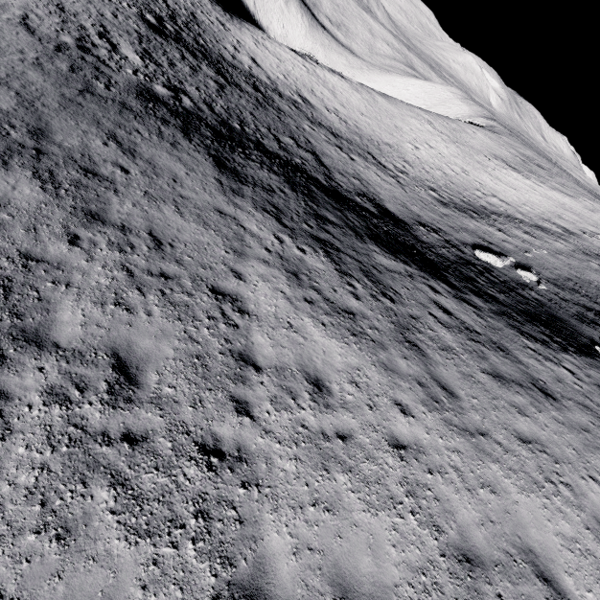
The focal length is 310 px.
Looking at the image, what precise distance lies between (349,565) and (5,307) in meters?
7.91

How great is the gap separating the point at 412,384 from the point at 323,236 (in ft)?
23.5

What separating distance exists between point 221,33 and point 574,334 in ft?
126

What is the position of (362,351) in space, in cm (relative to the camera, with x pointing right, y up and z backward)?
(181, -147, -883)

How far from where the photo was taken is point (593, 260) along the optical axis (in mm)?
26145

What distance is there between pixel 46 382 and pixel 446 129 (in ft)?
172

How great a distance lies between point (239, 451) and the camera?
5854mm

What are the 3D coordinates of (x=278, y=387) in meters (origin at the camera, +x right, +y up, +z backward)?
(-0.50, -2.03, -7.11)

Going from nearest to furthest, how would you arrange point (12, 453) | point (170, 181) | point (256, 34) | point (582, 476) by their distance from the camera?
point (12, 453) < point (582, 476) < point (170, 181) < point (256, 34)

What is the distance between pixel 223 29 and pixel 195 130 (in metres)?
25.6

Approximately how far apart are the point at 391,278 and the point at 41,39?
62.0 feet

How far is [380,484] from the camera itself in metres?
6.33

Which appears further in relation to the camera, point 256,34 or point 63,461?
point 256,34

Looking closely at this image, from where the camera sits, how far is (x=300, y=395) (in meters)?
7.16

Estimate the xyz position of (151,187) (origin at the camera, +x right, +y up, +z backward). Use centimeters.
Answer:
(-504, 383, -1042)

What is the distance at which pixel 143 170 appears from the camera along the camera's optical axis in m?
10.9

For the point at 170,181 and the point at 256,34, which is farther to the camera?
the point at 256,34

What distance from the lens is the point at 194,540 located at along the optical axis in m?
4.76

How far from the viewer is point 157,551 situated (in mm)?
4517

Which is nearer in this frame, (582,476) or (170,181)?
(582,476)

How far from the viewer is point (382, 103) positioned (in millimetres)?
41595

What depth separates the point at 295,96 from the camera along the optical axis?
1207 inches

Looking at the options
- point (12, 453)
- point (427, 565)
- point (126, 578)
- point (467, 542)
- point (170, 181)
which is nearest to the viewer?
point (126, 578)
